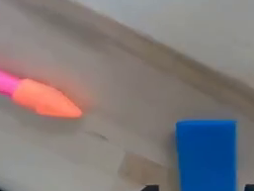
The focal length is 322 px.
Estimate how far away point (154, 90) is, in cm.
11.6
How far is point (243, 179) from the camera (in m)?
0.126
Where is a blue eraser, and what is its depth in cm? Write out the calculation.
Pixel: (206, 171)
Edge pixels: (178, 173), (236, 173)
Span in the image = 236 - 178 = 58 px
Actual span ~ 2.2 cm
Distance from the camera = focal length * actual span / span in the image = 322 * 2.2 / 58 = 12.2 cm
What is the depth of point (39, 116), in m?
0.130
